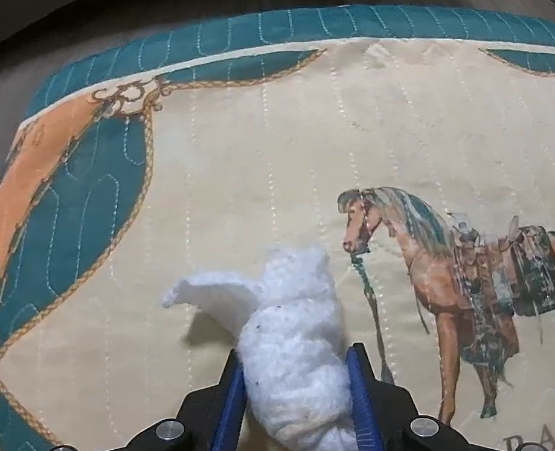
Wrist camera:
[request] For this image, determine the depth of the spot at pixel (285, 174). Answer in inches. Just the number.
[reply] 6.6
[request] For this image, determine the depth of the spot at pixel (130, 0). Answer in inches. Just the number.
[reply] 29.4
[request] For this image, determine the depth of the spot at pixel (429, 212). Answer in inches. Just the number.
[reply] 6.0
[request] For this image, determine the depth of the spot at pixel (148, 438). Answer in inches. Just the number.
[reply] 2.7
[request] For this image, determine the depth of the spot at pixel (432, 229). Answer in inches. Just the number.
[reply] 5.9
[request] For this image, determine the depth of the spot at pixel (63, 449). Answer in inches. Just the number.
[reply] 2.4
